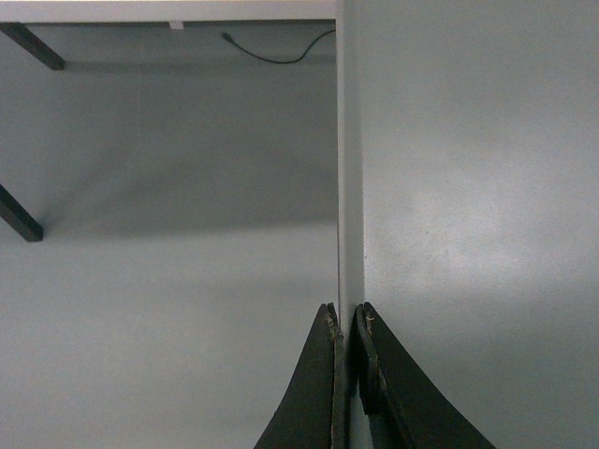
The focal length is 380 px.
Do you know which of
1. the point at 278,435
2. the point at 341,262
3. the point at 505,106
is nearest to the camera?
the point at 278,435

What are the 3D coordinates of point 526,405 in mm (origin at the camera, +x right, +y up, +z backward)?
(60, -49, -103)

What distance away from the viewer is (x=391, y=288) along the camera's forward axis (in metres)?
0.108

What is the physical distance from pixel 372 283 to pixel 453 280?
2.4cm

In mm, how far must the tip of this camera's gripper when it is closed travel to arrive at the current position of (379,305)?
12

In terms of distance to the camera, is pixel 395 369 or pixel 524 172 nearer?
pixel 395 369

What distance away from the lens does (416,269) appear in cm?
10.9

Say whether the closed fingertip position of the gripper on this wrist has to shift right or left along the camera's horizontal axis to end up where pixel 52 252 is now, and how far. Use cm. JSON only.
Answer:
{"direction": "left", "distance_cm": 65.7}

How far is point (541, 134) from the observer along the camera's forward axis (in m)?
0.125

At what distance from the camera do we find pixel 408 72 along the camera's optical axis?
12.8 cm

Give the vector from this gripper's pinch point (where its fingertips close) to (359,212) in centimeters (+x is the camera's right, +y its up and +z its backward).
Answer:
(0.7, 2.8, -1.4)

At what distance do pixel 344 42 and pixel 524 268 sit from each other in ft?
0.301

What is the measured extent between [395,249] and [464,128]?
0.049 metres

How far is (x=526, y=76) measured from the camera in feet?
0.423

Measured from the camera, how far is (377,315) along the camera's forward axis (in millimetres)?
90

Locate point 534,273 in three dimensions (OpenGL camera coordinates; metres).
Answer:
(0.067, -0.013, -0.111)

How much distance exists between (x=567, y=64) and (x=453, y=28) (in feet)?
0.136

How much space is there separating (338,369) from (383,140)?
76mm

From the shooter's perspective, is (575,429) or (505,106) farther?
(505,106)

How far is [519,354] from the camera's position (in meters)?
0.105

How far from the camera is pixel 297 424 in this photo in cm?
6.2

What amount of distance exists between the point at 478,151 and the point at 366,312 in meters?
0.069

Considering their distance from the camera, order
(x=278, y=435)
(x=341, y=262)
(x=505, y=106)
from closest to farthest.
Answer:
(x=278, y=435)
(x=341, y=262)
(x=505, y=106)

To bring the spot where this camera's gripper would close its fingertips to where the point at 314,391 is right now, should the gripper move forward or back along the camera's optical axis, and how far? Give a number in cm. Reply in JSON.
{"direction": "back", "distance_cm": 3.2}

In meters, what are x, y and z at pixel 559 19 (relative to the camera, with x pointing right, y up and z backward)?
(0.091, 0.077, -0.136)

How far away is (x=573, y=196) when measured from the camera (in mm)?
120

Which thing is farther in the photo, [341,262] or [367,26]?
[367,26]
